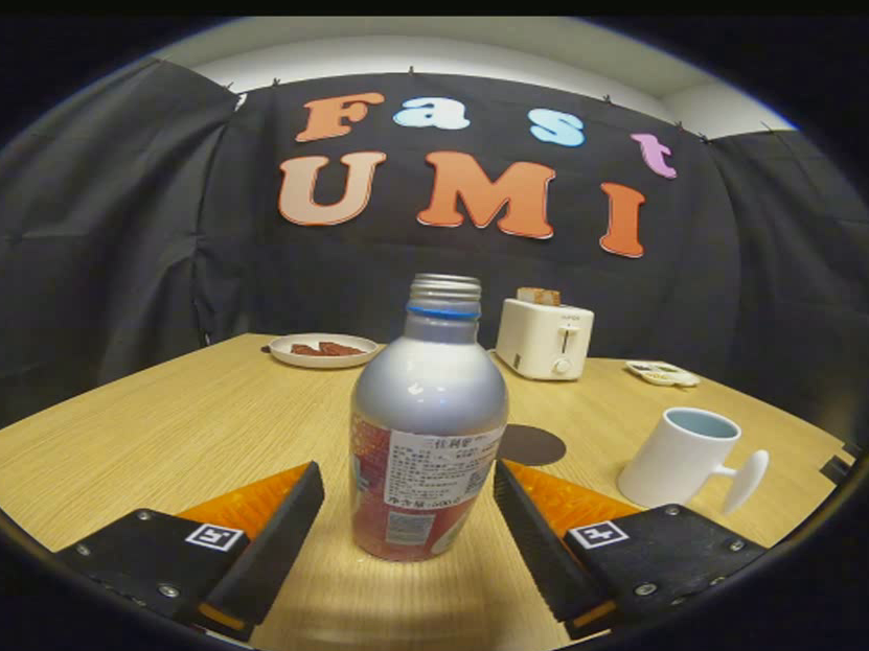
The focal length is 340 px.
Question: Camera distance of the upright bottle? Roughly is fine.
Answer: ~131mm

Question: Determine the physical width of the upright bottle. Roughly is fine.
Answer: ~67mm

